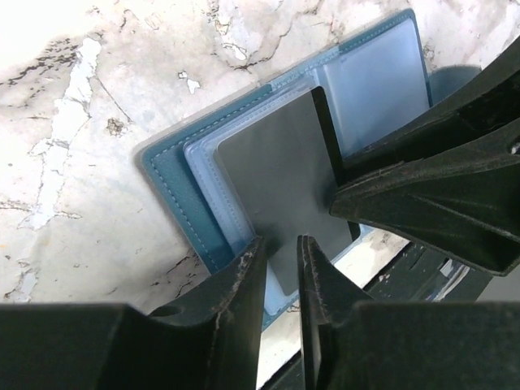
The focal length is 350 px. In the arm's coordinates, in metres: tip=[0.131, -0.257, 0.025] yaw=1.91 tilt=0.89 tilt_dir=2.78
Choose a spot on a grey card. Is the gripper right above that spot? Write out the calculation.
Grey card: pixel (275, 162)
Spot straight below the gripper: (271, 238)
Offset right in the image ~ 0.002 m
Offset up in the image ~ 0.034 m
Image right, in the arm's axes = (cos(yaw), sin(yaw)) = (cos(1.91), sin(1.91)) = (-0.333, 0.943)
Image up, in the arm's axes = (-sin(yaw), cos(yaw)) = (-0.943, -0.333)
Move = offset right * image right + offset up * image up = 0.002 * (-0.333, 0.943) + 0.034 * (-0.943, -0.333) = (-0.033, -0.009) m
Target = tip + move = (0.131, -0.257) + (-0.033, -0.009) = (0.098, -0.266) m
Distance to move = sqrt((-0.033)**2 + (-0.009)**2) = 0.034 m
Lined up (within 0.02 m)? 0.034 >= 0.02, so no
